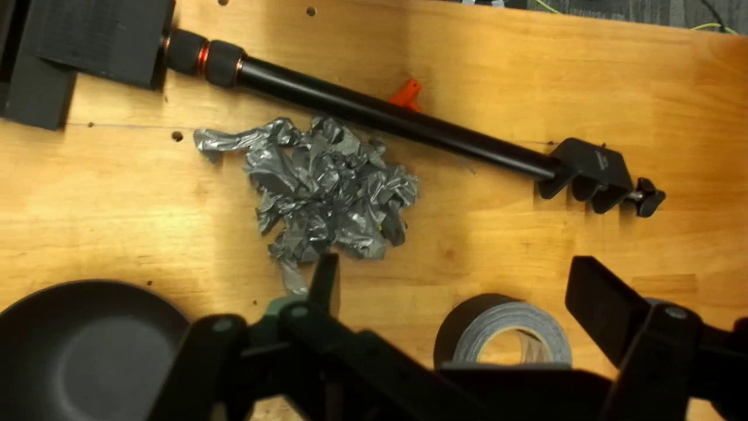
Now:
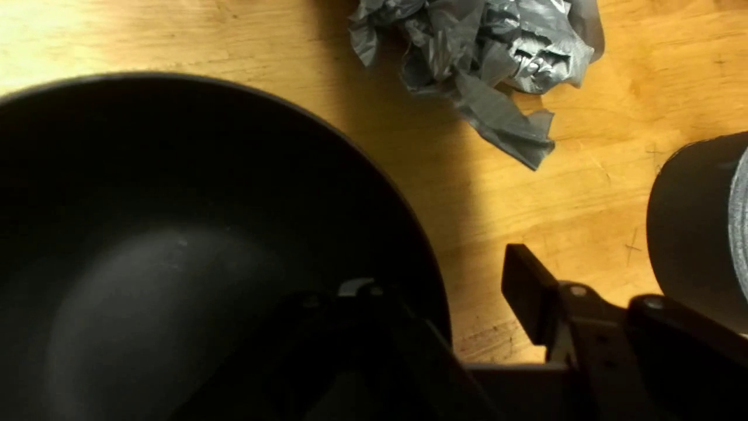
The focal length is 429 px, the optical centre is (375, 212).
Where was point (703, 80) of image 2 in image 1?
[508, 254]
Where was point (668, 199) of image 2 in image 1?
[447, 327]
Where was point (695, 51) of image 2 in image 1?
[507, 235]
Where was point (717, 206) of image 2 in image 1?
[456, 341]
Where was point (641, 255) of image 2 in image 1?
[427, 355]
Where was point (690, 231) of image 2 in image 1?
[444, 350]
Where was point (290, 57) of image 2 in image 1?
[229, 217]
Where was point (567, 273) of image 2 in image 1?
hidden
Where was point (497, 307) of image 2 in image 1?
hidden
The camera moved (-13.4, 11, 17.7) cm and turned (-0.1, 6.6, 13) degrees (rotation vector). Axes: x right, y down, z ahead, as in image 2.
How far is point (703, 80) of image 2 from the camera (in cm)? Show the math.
Same point in image 1: (508, 254)
Lens distortion: small
Corrected for the turn = (508, 254) rotated by (0.1, -6.6, -13) degrees = (462, 227)
Parallax in x = 462 - 703 = -241 px
Pixels from centre = 462 - 375 = 87 px
Depth = (focal length * move right - pixels from centre * move ahead) / parallax = (429 * (-13.4) - 87 * 17.7) / (-241) = (-5748.6 - 1539.9) / (-241) = -7288.5 / (-241) = 30.2 cm
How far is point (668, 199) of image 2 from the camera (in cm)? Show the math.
Same point in image 1: (447, 327)
Lens distortion: small
Corrected for the turn = (447, 327) rotated by (0.1, -6.6, -13) degrees = (421, 311)
Parallax in x = 421 - 668 = -247 px
Pixels from centre = 421 - 375 = 46 px
Depth = (focal length * move right - pixels from centre * move ahead) / parallax = (429 * (-13.4) - 46 * 17.7) / (-247) = (-5748.6 - 814.2) / (-247) = -6562.8 / (-247) = 26.6 cm
